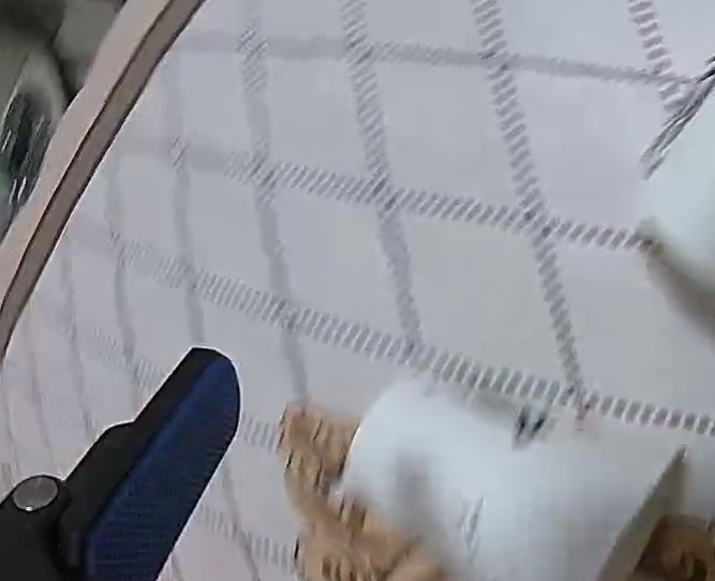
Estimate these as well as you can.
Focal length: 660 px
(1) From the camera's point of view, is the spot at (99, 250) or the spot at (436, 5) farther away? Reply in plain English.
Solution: The spot at (99, 250) is further.
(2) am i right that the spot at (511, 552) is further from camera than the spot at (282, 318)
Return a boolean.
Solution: false
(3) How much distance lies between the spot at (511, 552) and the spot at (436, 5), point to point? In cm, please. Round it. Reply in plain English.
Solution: Looks like 21 cm.
